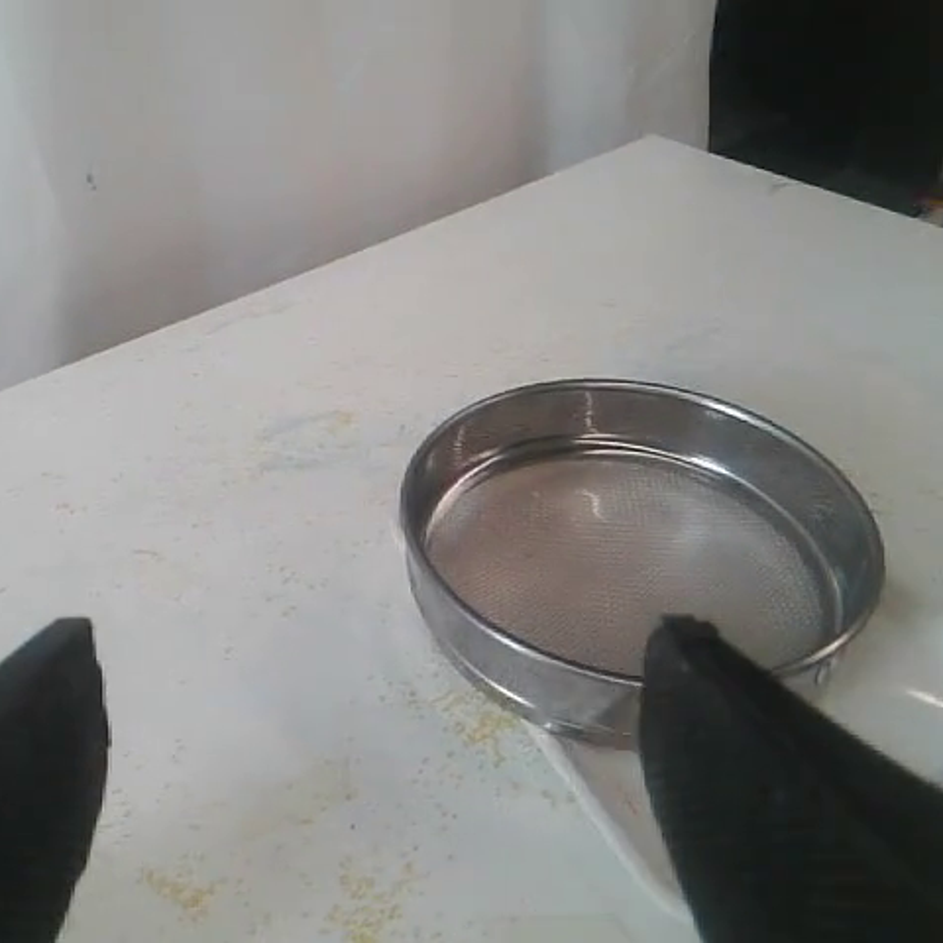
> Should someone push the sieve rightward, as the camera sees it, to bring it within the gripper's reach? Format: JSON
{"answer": "no"}
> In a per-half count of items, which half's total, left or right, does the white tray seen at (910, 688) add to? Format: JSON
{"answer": "right"}
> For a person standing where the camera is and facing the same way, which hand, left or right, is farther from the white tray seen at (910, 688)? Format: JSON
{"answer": "left"}
